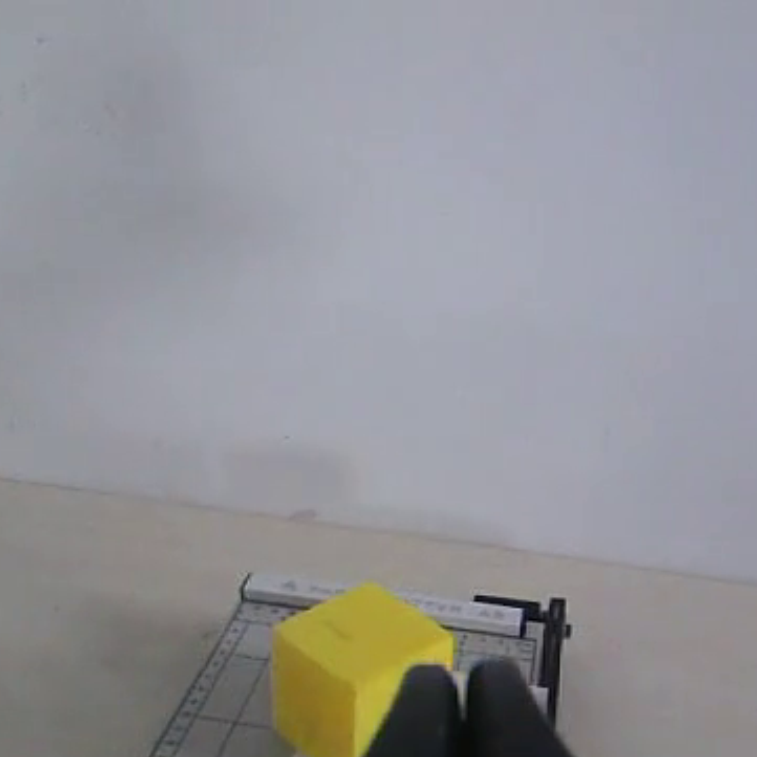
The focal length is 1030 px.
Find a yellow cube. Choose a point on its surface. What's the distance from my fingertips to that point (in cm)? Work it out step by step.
Where the fingertips would meet: pixel (461, 734), depth ≈ 12.0 cm
Yellow cube: pixel (347, 651), depth ≈ 46.0 cm
Forward = object depth − fingertip depth = 46.0 − 12.0 = 34.0 cm
Right of the fingertips ≈ -5.3 cm
Down from the fingertips ≈ 5.3 cm
Distance = √(forward² + right² + down²) = √(34.0² + (-5.3)² + 5.3²) = 34.8 cm
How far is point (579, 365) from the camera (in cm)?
66.9
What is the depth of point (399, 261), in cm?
65.7
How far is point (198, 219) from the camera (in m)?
0.666
